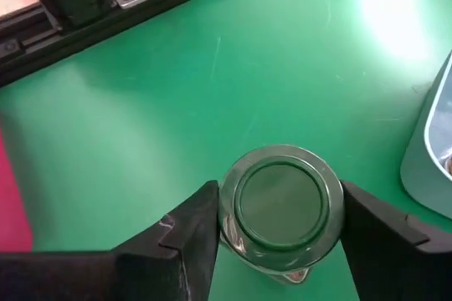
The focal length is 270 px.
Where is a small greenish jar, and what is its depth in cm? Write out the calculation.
Pixel: (281, 200)
Edge pixels: (230, 168), (331, 248)
Size in the image = √((331 - 230)² + (248 - 168)²) = 129 px
Real size ≈ 4.3 cm
Distance = focal length × real size / size in the image = 270 × 4.3 / 129 = 9.0 cm
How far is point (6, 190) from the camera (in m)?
0.20
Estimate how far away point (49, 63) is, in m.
0.27
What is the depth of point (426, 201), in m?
0.18
